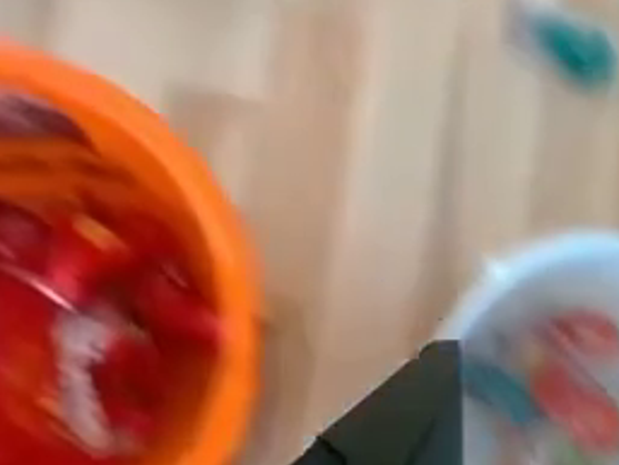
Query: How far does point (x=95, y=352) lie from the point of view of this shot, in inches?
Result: 12
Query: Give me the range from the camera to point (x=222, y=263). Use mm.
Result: 238
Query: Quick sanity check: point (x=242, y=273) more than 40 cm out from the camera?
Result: No
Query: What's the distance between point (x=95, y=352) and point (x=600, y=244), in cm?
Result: 18
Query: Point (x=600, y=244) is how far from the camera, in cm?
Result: 26
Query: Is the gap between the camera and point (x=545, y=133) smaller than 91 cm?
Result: Yes
